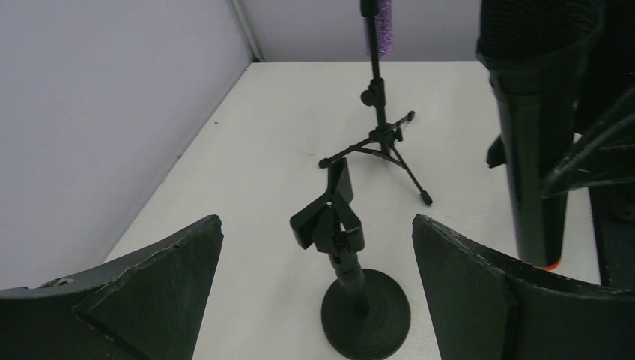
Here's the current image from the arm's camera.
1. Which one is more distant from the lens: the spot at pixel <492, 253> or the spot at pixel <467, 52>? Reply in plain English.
The spot at pixel <467, 52> is more distant.
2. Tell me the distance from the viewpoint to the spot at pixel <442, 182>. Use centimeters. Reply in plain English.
The camera is 50 centimeters from the spot at pixel <442, 182>.
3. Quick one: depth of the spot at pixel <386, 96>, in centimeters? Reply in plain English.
Close to 65 centimeters.
